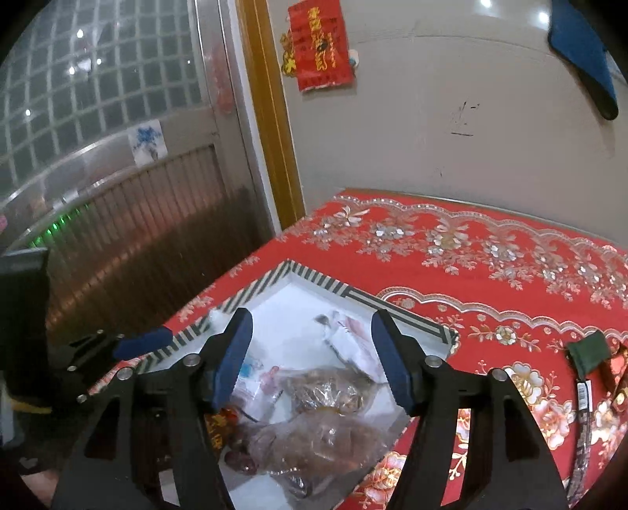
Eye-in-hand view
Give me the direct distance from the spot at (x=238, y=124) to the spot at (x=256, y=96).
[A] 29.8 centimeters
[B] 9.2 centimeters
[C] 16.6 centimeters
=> [B]
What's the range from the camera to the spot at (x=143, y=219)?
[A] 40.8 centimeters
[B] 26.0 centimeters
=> [A]
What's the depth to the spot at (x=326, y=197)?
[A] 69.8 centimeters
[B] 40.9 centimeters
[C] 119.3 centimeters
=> [A]
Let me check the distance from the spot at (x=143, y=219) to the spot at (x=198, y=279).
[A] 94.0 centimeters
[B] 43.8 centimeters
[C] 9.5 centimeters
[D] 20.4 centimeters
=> [D]
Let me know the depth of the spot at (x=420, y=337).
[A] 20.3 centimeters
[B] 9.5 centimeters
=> [A]
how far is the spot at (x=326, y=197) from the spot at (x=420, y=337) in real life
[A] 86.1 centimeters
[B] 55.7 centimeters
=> [B]
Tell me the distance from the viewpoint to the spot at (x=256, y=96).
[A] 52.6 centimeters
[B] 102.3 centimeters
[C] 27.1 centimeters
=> [A]
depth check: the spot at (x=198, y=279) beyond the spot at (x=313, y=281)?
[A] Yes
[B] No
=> [A]
